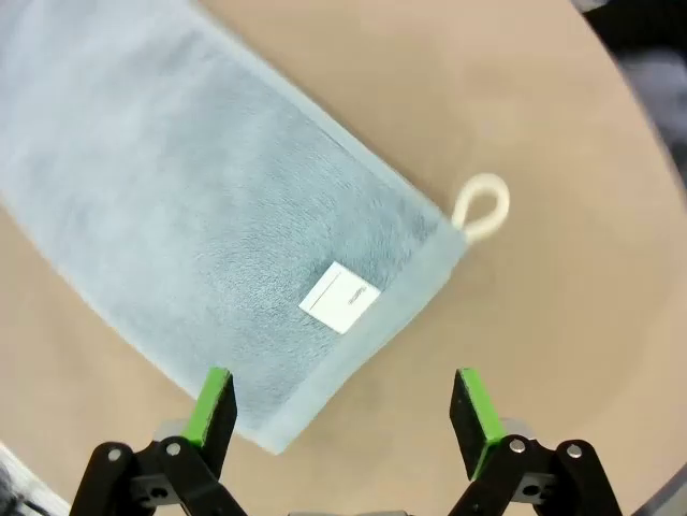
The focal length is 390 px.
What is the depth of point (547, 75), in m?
0.182
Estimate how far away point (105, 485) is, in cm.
7.0
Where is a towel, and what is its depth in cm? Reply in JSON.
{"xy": [203, 204], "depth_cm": 19.6}
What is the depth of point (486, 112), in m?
0.188
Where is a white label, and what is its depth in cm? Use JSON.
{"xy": [339, 297], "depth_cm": 21.1}
